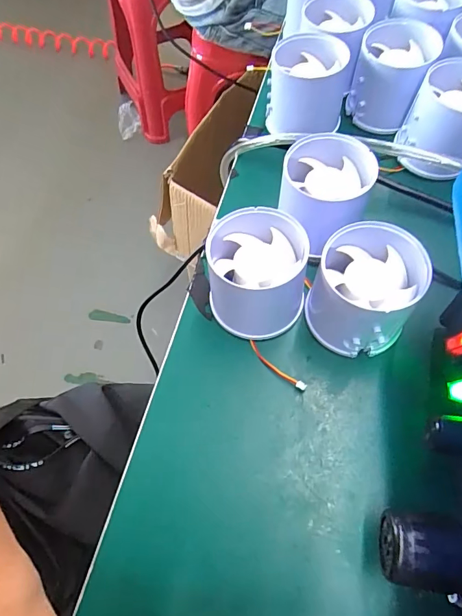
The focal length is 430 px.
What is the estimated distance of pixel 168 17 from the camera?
129.6 cm

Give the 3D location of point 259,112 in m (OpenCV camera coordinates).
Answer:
(0.022, -0.153, 0.335)

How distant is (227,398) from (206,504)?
5.3 centimetres

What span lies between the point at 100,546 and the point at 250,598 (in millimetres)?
73

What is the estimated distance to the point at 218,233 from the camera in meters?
0.230

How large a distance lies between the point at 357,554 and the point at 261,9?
0.864 m

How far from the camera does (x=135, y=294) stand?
85.65 inches

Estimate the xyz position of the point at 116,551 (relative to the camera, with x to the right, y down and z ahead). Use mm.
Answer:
(-54, 114, 200)

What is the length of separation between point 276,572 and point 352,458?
0.208 ft

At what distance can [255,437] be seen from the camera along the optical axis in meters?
0.220

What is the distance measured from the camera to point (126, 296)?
2.173m

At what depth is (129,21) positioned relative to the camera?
128.6 centimetres

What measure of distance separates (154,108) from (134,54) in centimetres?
20.0

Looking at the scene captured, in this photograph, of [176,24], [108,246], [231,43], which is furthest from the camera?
[108,246]

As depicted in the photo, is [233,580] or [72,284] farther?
[72,284]

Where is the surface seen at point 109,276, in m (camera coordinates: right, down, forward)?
(-0.613, -0.158, 2.150)

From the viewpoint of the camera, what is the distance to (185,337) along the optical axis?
0.819 ft

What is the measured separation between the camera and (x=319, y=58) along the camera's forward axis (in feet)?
1.032

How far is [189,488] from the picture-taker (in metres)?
0.211

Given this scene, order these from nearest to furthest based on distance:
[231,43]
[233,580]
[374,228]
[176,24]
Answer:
[233,580]
[374,228]
[231,43]
[176,24]

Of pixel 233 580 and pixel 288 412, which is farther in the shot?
pixel 288 412

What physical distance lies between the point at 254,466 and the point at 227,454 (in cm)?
1.4

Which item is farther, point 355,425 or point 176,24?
point 176,24
